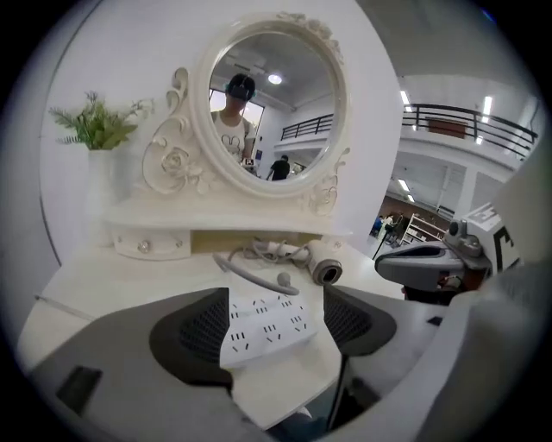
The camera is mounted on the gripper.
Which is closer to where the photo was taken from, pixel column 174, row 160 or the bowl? I can't tell, because I don't see any bowl.
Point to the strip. column 258, row 332
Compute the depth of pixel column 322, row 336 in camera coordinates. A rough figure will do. ~168 millimetres
